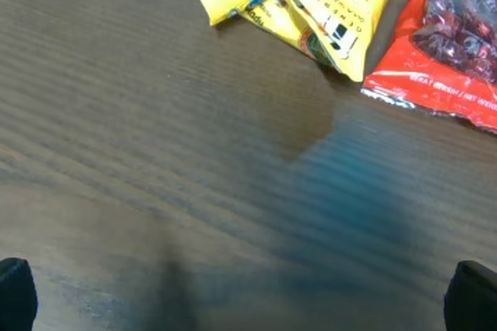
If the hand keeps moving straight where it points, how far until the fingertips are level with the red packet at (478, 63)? 14.8 cm
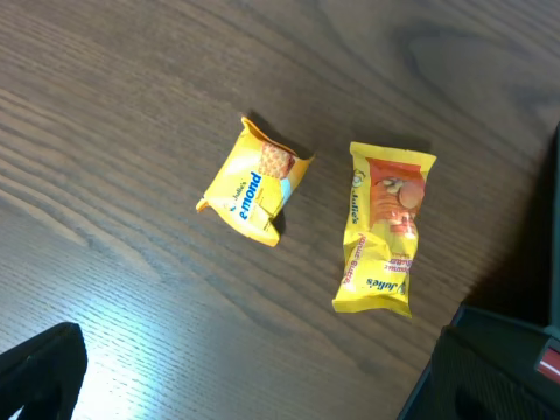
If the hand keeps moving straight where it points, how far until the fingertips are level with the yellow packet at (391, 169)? 18.2 cm
